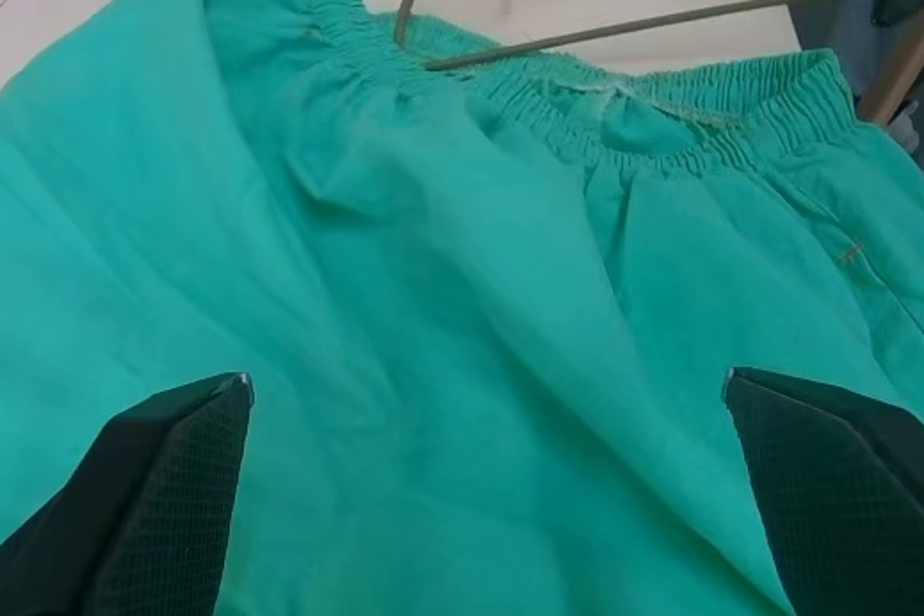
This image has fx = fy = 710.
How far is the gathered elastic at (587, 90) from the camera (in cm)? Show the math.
True size ≈ 17.8 cm
Edges: (339, 55), (850, 129)
Size in pixels = √((850 − 339)² + (129 − 55)²) = 516 px
Distance from the camera = focal length × true size / size in pixels = 710 × 17.8 / 516 = 24.5 cm
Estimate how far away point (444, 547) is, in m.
0.157
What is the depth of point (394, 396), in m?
0.182
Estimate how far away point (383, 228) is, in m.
0.203
